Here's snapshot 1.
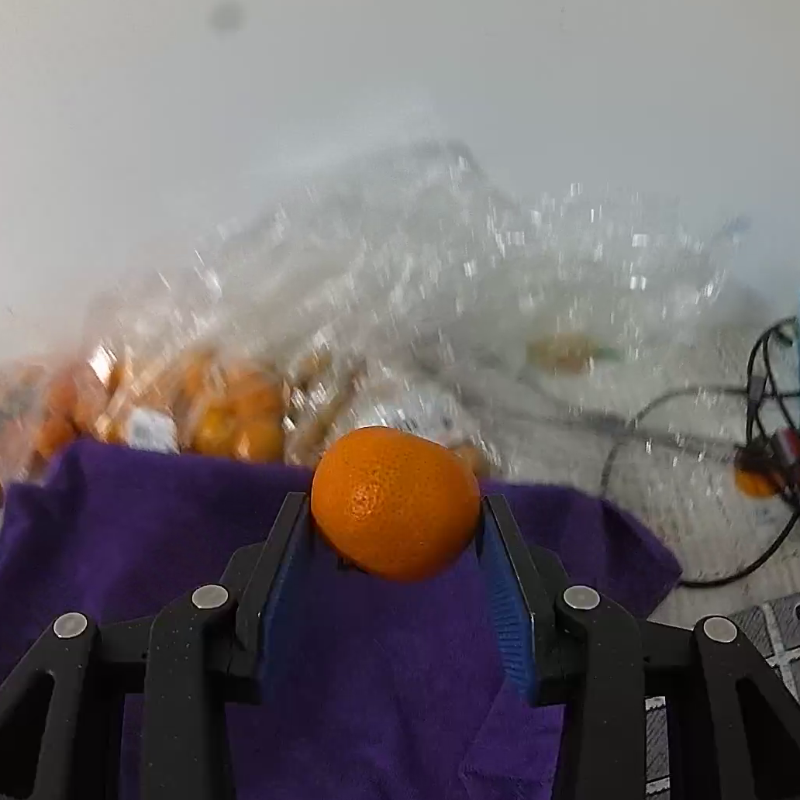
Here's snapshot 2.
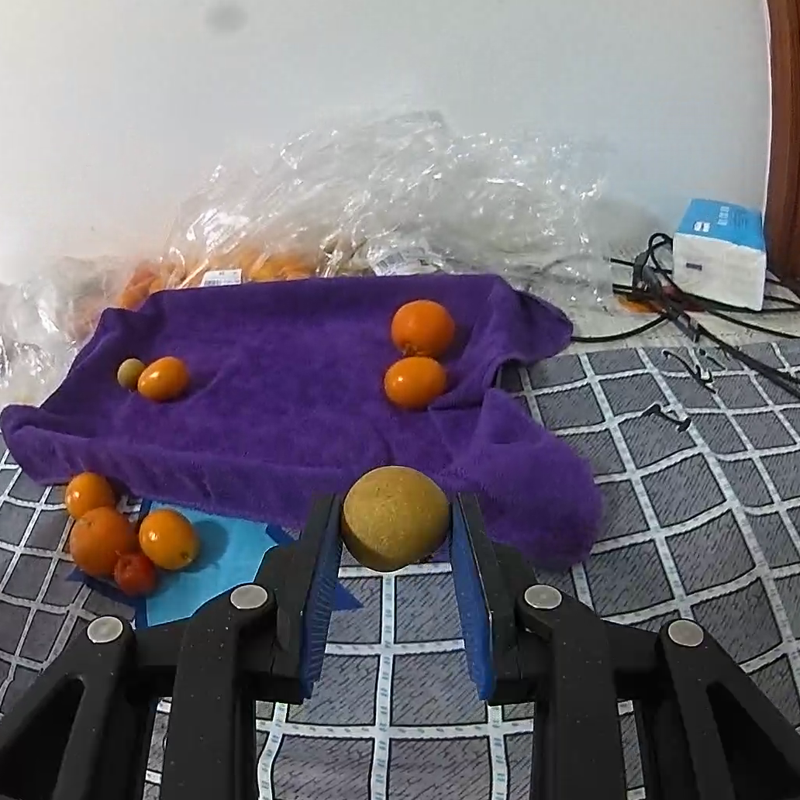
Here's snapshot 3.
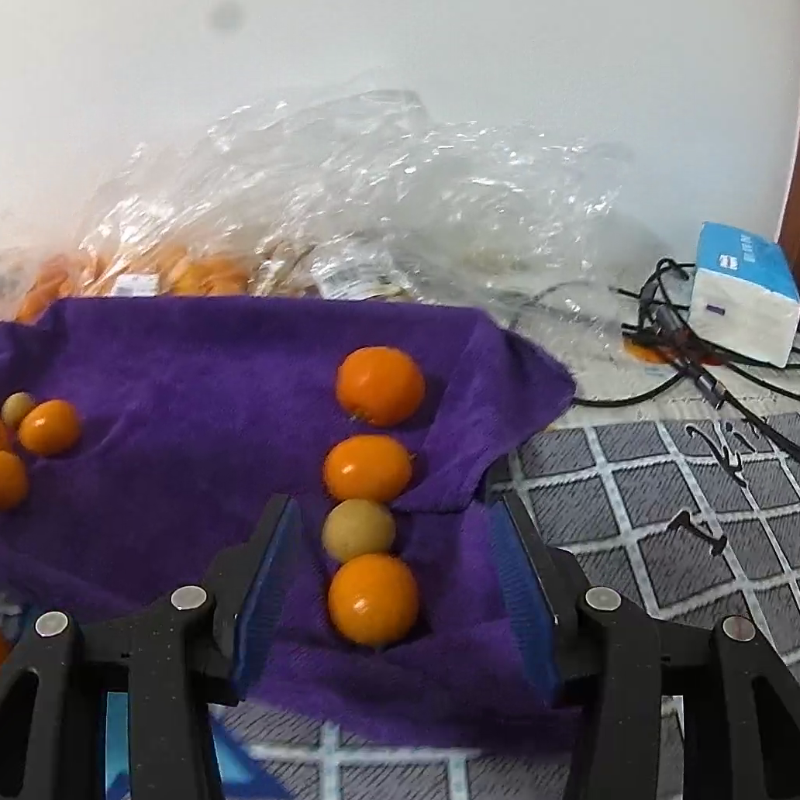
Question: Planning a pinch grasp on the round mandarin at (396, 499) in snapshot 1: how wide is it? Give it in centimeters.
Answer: About 4cm.

